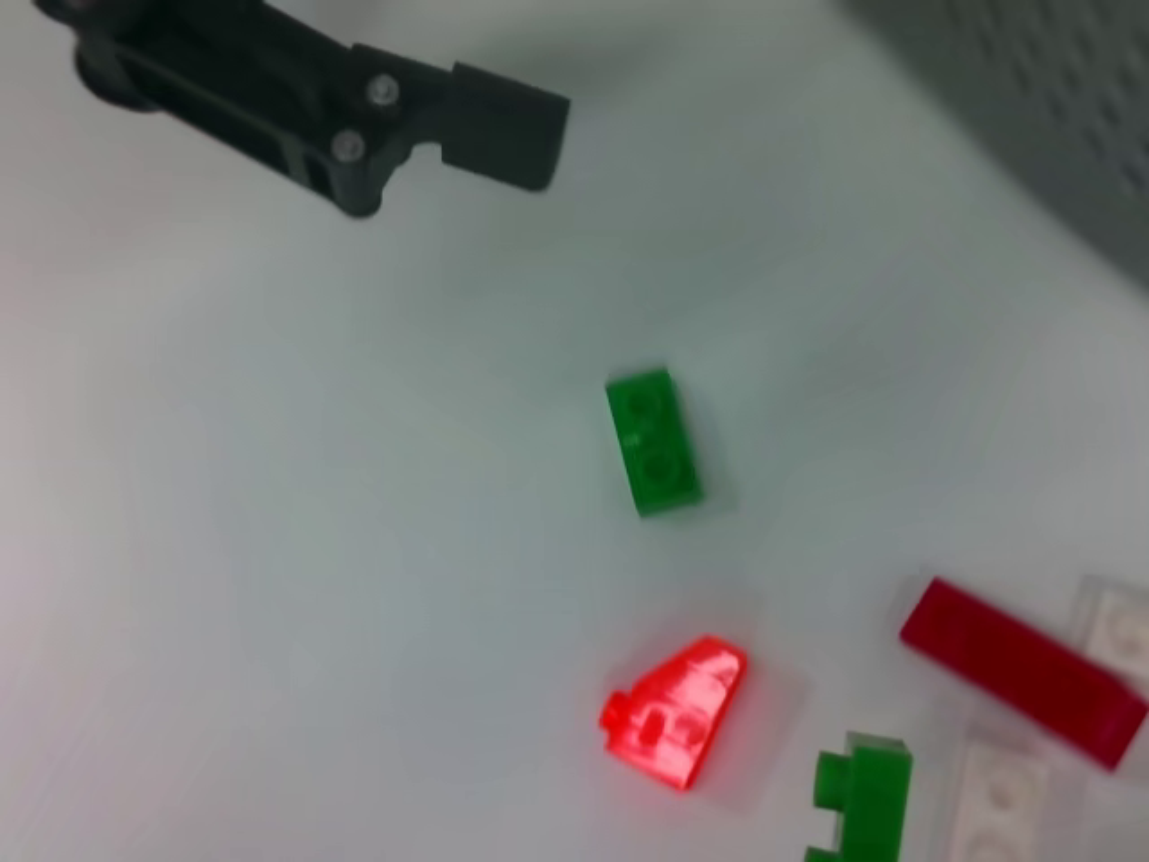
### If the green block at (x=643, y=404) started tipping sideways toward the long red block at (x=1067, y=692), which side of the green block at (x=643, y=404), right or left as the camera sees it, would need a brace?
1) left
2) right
2)

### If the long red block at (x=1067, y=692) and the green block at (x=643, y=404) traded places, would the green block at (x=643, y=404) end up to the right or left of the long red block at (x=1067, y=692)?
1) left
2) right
2)

